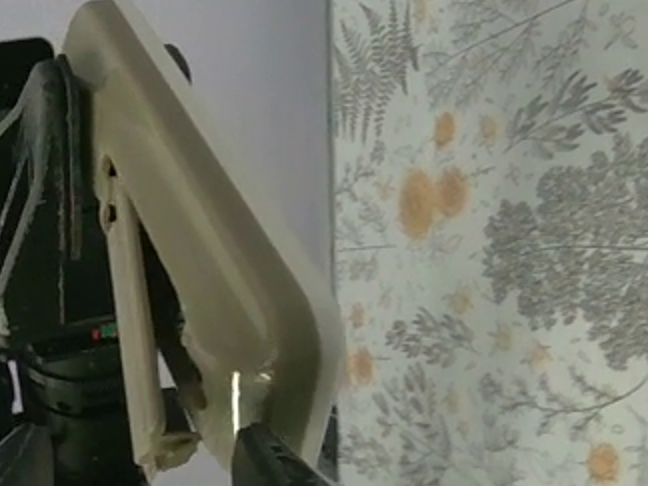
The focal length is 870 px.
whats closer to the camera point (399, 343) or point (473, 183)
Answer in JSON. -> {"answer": "point (473, 183)"}
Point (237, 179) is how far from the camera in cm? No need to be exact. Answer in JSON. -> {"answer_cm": 17}
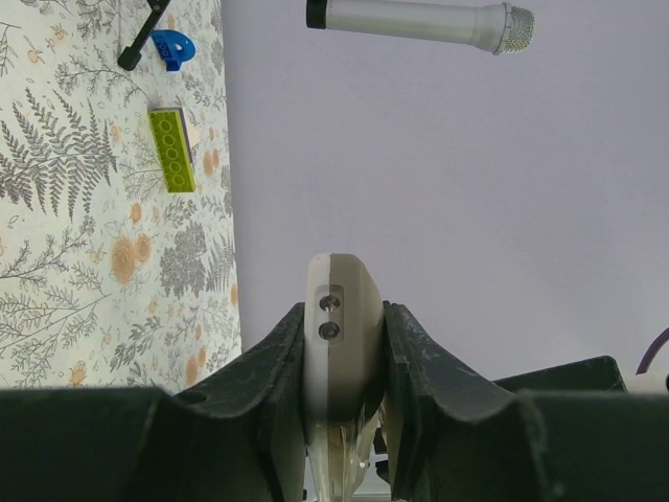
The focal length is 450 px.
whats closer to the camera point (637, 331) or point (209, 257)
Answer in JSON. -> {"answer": "point (209, 257)"}
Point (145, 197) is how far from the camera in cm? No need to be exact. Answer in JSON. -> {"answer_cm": 50}
